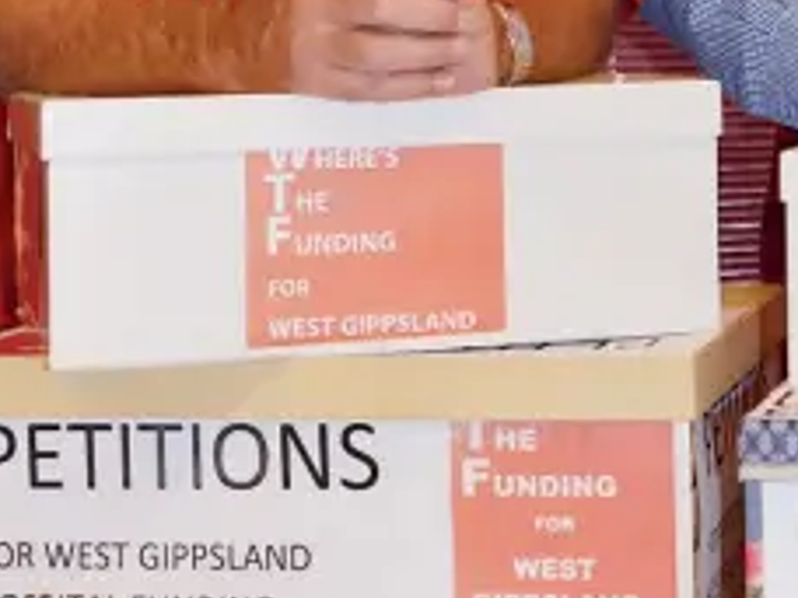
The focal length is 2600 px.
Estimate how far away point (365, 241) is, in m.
1.331
